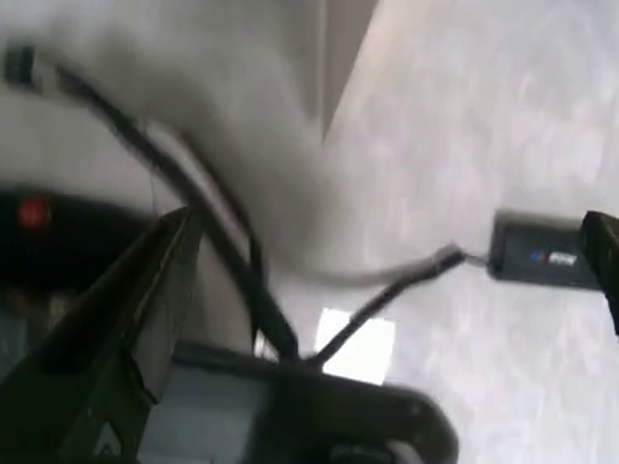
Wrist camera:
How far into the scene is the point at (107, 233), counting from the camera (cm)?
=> I'd say 53.2 centimetres.
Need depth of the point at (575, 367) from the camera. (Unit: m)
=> Its depth is about 0.778 metres.
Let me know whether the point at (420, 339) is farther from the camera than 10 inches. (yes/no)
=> yes
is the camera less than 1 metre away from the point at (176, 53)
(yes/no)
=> yes
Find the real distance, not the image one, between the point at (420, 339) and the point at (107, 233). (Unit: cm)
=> It's about 48.9 centimetres.
